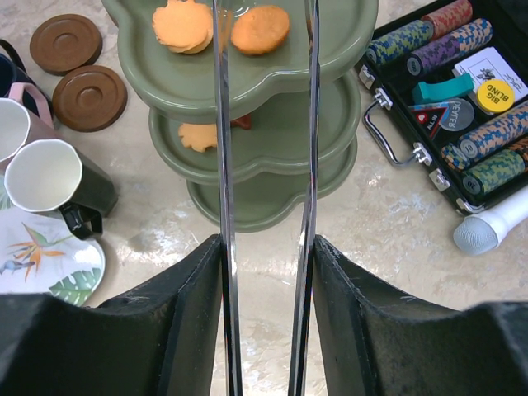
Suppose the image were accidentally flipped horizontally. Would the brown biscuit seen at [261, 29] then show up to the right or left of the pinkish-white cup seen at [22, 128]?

left

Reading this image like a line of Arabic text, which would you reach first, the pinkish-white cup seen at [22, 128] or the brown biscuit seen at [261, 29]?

the brown biscuit

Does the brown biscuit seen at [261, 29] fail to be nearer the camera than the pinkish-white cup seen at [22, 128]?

no

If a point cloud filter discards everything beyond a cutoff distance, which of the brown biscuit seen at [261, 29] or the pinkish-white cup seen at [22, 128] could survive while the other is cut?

the brown biscuit

